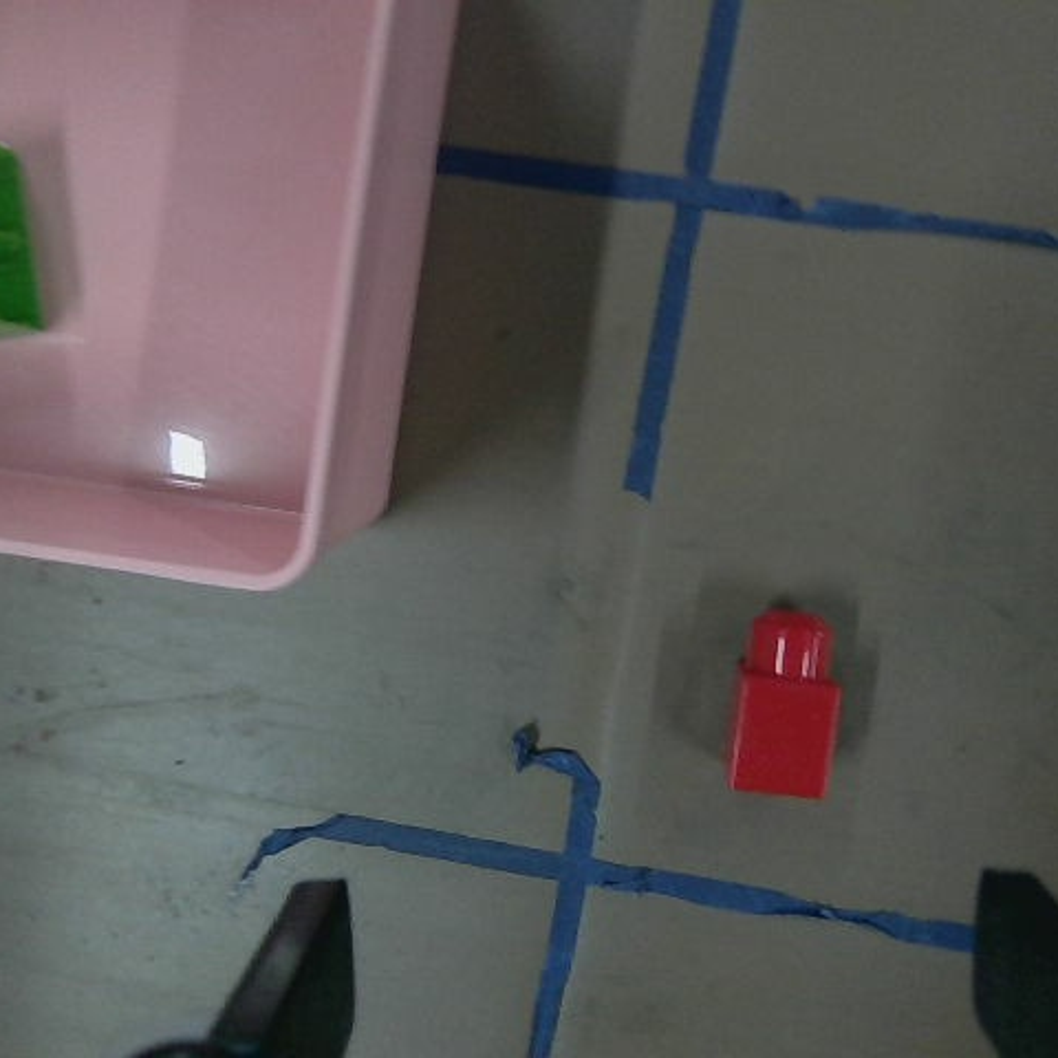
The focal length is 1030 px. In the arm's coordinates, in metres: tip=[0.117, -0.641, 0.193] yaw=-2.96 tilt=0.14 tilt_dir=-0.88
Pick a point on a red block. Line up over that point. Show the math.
Red block: pixel (790, 704)
Spot straight below the gripper: (657, 699)
Gap right in the picture ≈ 0.042 m
Gap up in the picture ≈ 0.002 m
Picture right, in the arm's axes = (cos(yaw), sin(yaw)) = (cos(-2.96), sin(-2.96)) = (-0.984, -0.181)
Picture up, in the arm's axes = (-sin(yaw), cos(yaw)) = (0.181, -0.984)
Move = gap right × picture right + gap up × picture up = 0.042 × (-0.984, -0.181) + 0.002 × (0.181, -0.984) = (-0.041, -0.010) m
New position = tip + move = (0.117, -0.641) + (-0.041, -0.010) = (0.076, -0.651) m
Distance to move = √((-0.041)² + (-0.010)²) = 0.042 m
Lined up to begin with (within 0.02 m)? 0.042 ≥ 0.02, so no
